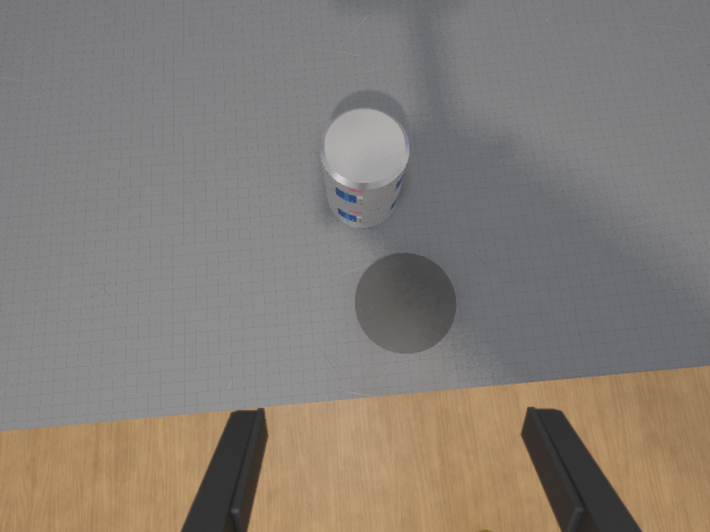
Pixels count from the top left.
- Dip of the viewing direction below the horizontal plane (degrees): 78
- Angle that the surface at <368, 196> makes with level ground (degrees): 90
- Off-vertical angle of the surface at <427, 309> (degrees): 90
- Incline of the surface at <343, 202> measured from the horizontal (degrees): 90
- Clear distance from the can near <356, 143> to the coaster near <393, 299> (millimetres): 34
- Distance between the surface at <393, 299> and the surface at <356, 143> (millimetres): 160
